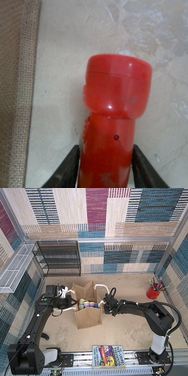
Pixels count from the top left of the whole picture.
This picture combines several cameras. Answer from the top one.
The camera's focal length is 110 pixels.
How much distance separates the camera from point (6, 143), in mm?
Somewhere near 107 millimeters.
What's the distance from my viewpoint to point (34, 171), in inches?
Close to 4.4 inches.
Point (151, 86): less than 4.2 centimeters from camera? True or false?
False
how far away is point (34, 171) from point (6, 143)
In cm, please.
It comes to 3.6 centimeters.
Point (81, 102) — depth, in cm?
Around 10.4 centimeters.
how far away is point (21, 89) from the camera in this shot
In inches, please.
Somewhere near 4.4 inches.
